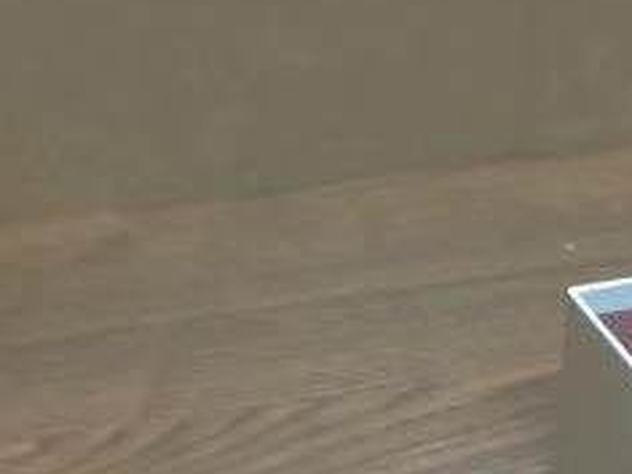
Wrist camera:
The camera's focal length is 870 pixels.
<question>How far does the camera sit from the spot at pixel (469, 341) (meters)?</question>
<answer>Maybe 0.434 m.</answer>
<question>How far is the spot at pixel (370, 172) to the spot at pixel (135, 52) (meters)?</question>
<answer>0.182 m</answer>
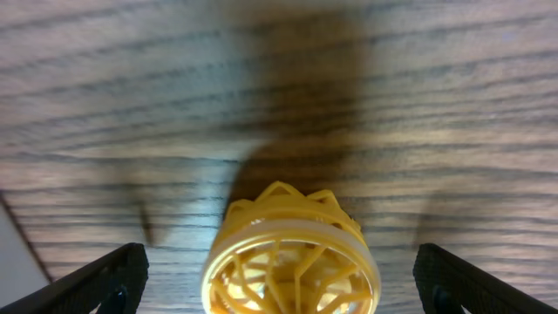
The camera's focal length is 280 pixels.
<question>How far does the camera sit from the spot at pixel (80, 95) (meters)?</question>
<answer>Maybe 0.081 m.</answer>
<question>How far is the spot at pixel (225, 23) to the spot at pixel (319, 299) (meters)?</question>
<answer>0.075 m</answer>
